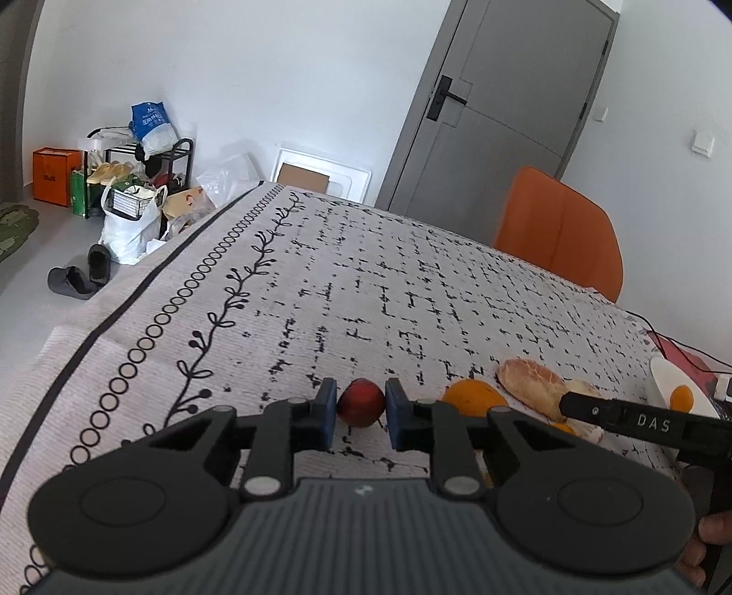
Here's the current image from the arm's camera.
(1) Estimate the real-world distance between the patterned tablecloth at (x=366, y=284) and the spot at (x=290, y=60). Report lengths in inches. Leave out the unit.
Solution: 59.9
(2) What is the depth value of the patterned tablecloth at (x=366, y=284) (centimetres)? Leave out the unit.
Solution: 28.3
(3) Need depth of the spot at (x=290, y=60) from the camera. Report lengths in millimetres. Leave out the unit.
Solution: 1255
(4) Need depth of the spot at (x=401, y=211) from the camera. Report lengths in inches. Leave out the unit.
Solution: 65.7
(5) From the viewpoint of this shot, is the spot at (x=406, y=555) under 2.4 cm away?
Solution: No
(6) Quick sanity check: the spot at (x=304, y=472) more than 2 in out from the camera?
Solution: Yes
